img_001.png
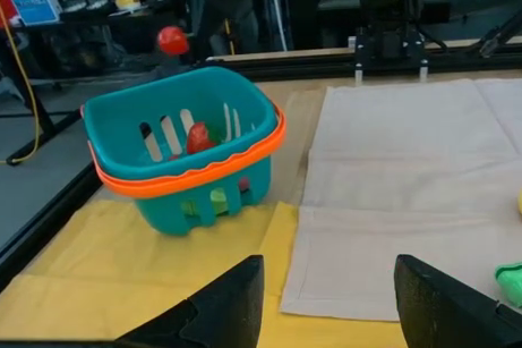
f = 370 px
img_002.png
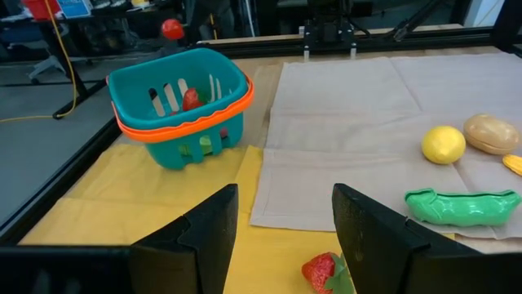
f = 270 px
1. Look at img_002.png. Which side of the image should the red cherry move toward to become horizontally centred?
right
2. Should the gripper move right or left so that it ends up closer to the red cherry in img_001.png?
left
